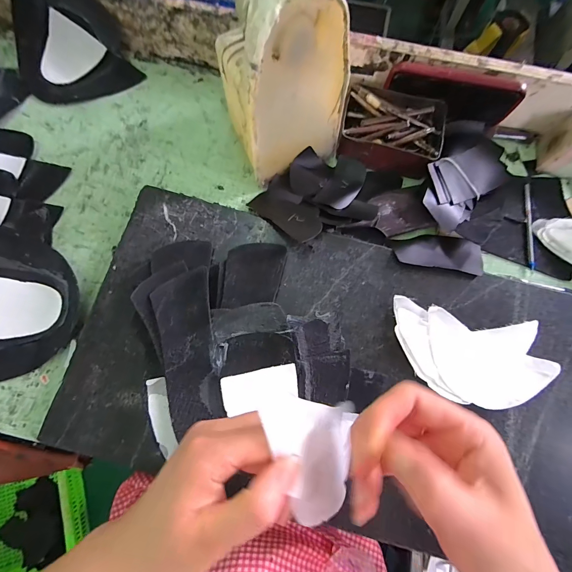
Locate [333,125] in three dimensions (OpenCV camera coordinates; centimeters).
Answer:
(5.7, -19.3, 37.7)

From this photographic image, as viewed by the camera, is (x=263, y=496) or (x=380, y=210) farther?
(x=380, y=210)

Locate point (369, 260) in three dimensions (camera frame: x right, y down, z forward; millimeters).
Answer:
(98, -30, 371)

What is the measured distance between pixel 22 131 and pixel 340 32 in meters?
0.429

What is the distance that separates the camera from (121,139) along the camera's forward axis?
1.409ft

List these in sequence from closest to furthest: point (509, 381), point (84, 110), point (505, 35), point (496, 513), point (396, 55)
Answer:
1. point (496, 513)
2. point (509, 381)
3. point (396, 55)
4. point (84, 110)
5. point (505, 35)

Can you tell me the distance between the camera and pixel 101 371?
0.333m

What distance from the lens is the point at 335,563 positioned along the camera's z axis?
348 millimetres

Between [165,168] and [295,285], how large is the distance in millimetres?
242

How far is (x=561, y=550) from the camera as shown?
310mm

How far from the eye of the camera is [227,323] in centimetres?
32.2

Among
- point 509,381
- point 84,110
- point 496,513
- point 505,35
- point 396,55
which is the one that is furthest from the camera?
point 505,35

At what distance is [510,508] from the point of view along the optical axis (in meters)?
0.156

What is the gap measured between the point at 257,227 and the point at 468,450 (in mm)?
293

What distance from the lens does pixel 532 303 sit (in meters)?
0.364

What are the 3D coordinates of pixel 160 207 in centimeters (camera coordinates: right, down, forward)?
(-15.2, -9.4, 37.9)

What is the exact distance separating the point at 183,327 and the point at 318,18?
311 mm

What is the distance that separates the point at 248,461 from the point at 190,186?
0.351 m

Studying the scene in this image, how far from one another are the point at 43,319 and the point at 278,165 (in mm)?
332

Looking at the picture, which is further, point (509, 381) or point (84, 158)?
point (84, 158)

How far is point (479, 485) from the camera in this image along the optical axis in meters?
0.158

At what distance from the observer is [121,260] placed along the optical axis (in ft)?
1.187

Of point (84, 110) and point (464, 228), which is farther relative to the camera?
point (84, 110)
